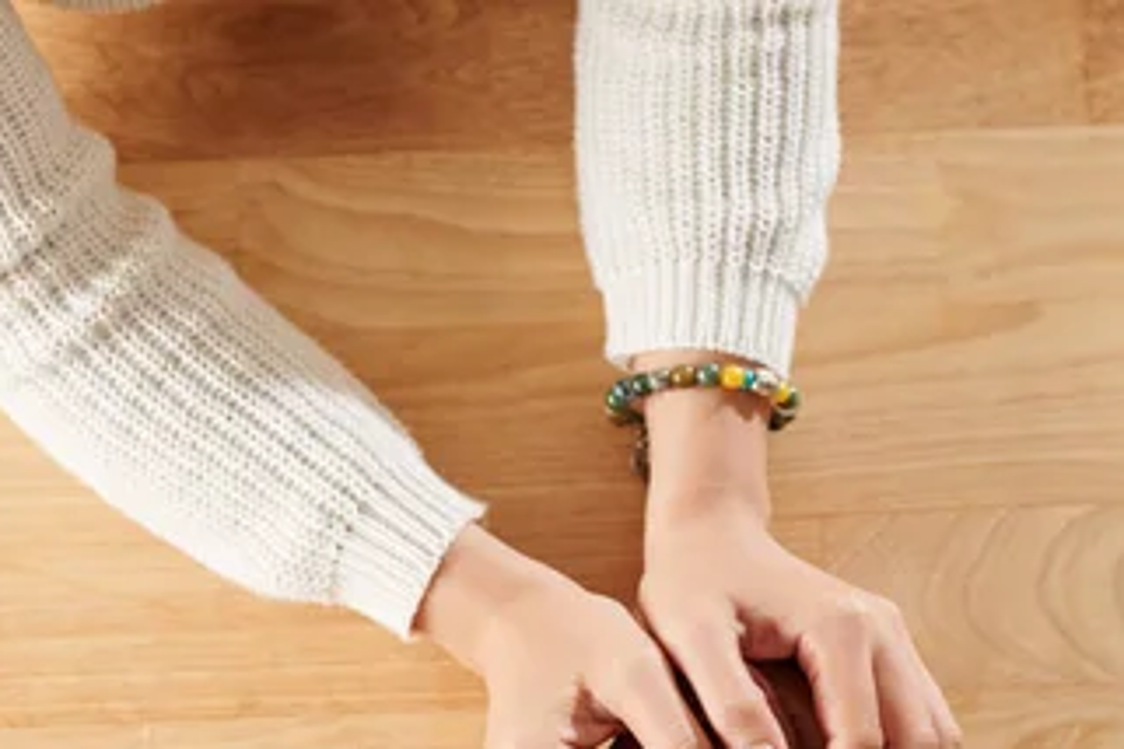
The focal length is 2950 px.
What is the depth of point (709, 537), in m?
1.058
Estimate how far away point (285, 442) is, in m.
1.028
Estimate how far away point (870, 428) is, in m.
1.130
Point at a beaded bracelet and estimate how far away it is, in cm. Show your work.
Pixel: (698, 379)
Edges: (604, 404), (796, 386)
Apparent size = √((796 - 604)² + (404 - 386)²) = 193 px
Real size ≈ 7.0 cm
Depth = focal length · real size / apparent size = 2950 · 7.0 / 193 = 107.0 cm
